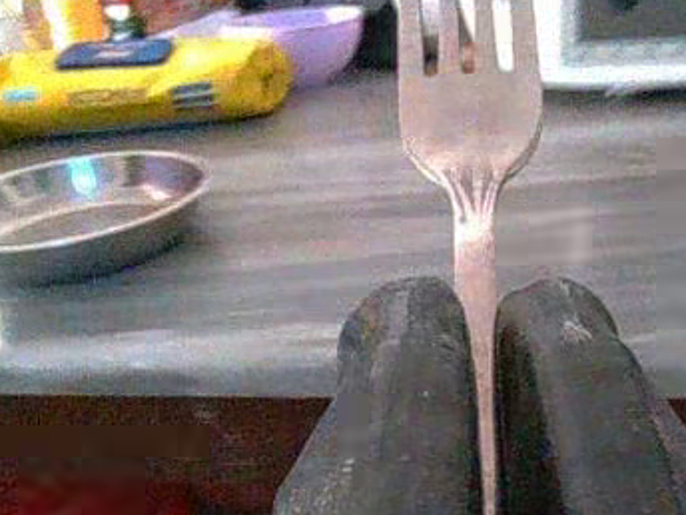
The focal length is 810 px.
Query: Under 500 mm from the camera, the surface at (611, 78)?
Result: no
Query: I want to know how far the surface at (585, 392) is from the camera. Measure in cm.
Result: 6.8
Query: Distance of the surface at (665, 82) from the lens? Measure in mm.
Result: 611
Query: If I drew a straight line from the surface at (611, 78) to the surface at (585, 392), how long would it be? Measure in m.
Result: 0.603
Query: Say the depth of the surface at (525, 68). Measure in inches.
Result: 4.8
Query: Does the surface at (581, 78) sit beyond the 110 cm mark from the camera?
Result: no
